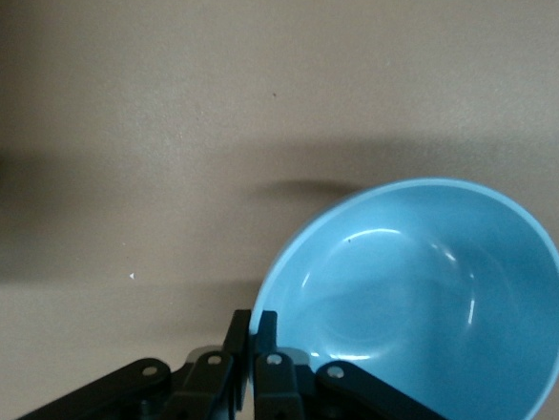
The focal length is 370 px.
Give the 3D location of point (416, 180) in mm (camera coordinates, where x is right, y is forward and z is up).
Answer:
(52, 140, 11)

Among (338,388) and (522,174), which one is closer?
(338,388)

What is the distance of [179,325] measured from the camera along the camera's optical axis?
0.210 m

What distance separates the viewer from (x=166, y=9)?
0.181 m

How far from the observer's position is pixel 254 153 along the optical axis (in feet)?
0.638

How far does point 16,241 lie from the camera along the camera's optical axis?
0.199m

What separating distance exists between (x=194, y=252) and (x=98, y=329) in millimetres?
72

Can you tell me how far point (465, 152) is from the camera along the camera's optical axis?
7.77 inches

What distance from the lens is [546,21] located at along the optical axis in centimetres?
18.7

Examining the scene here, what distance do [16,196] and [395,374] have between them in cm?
22.2

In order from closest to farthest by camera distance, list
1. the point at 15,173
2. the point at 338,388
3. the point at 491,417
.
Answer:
1. the point at 338,388
2. the point at 491,417
3. the point at 15,173

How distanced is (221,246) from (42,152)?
10.6cm

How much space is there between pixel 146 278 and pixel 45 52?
0.127m

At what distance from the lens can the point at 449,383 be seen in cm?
18.6

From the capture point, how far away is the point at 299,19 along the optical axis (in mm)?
184

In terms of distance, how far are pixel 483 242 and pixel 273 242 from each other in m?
0.103

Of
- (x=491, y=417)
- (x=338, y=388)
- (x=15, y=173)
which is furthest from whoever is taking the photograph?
(x=15, y=173)

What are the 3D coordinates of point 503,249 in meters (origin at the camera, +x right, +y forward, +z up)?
(0.100, 0.165, -0.018)

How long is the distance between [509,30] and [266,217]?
158 millimetres

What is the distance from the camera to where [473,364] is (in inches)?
7.19

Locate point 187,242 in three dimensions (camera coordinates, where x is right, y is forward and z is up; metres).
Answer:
(-0.050, 0.202, -0.018)

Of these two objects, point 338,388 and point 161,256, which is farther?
point 161,256
